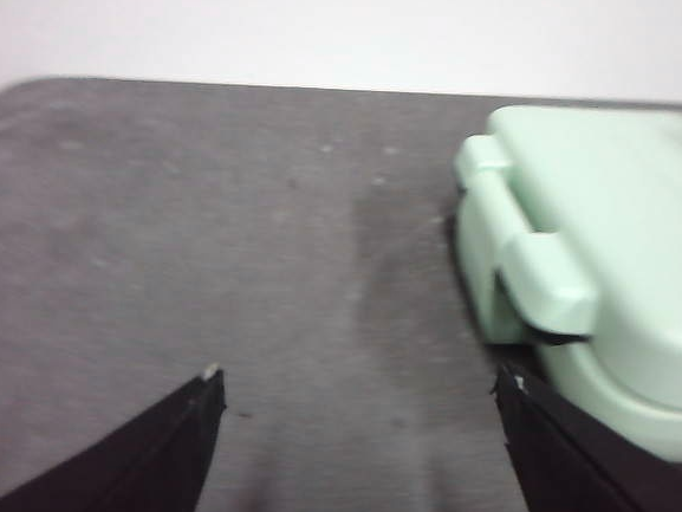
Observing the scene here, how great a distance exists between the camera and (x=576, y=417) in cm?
9.2

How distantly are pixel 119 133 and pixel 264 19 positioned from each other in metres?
0.230

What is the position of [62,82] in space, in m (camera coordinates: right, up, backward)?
(-0.337, 0.211, -0.665)

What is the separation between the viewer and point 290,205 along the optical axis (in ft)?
1.413

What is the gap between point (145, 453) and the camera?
0.088 m

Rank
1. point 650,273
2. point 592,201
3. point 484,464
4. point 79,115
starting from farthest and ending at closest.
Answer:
point 79,115 > point 592,201 > point 484,464 > point 650,273

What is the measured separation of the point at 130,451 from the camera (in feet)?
0.285

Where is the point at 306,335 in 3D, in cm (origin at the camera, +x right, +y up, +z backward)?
(-1.9, -4.5, -30.7)

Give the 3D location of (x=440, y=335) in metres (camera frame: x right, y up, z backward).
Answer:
(0.058, -0.046, -0.310)

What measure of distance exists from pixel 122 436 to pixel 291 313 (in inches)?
9.09

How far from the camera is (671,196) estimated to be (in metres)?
0.270

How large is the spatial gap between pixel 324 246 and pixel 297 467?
0.577ft

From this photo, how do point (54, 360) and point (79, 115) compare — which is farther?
point (79, 115)

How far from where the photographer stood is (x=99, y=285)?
13.28 inches

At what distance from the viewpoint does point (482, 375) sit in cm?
28.5

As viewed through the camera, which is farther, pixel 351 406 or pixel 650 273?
pixel 351 406

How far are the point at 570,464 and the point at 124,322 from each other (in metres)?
0.277

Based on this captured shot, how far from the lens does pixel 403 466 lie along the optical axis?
24.0 centimetres

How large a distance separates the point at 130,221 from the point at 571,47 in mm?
571

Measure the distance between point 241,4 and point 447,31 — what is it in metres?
0.248

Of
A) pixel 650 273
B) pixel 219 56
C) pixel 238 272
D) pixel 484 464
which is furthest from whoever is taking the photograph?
pixel 219 56

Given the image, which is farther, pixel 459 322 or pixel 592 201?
pixel 459 322

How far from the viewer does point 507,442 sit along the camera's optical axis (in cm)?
11.3
